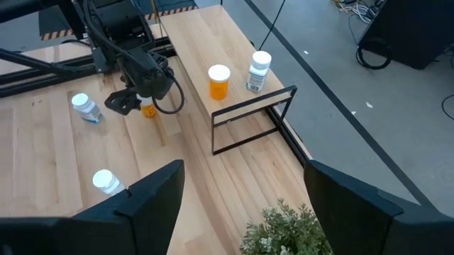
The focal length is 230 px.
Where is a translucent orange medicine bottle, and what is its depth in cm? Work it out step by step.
Location: (218, 71)
Endpoints: (219, 64), (219, 99)
Span in the image = 99 - 64 = 35 px
Physical span ≈ 7.5 cm
Distance = focal length * physical span / span in the image = 230 * 7.5 / 35 = 49.3 cm
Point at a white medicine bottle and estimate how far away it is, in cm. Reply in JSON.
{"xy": [106, 181], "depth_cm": 47.1}
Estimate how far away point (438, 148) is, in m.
1.67
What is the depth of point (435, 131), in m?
1.75
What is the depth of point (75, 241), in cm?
4.0
